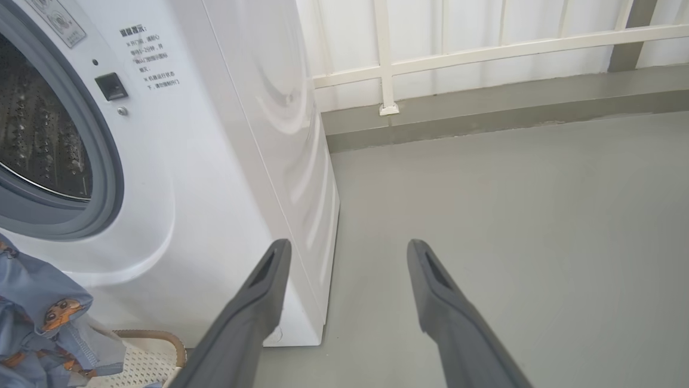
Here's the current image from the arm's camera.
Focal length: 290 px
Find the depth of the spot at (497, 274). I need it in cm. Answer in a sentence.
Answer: It's about 56.2cm away.
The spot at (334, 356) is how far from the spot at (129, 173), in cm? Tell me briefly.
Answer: roughly 40.6cm
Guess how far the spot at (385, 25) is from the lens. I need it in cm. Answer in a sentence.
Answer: It's about 94.8cm away.
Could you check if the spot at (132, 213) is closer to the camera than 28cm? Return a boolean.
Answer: False
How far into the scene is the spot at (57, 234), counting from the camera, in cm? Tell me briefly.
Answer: About 38.3cm from the camera.
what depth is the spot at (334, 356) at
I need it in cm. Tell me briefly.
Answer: Looks like 48.8cm.
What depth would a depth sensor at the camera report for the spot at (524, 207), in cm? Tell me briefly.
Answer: Roughly 69.0cm from the viewpoint.
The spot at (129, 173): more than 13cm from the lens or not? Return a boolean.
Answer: True
